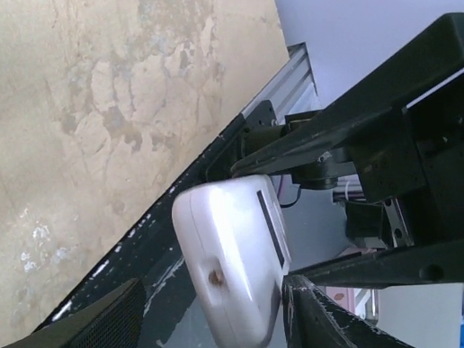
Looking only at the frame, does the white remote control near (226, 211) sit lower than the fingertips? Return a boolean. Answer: false
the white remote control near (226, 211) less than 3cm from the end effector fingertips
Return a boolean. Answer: false
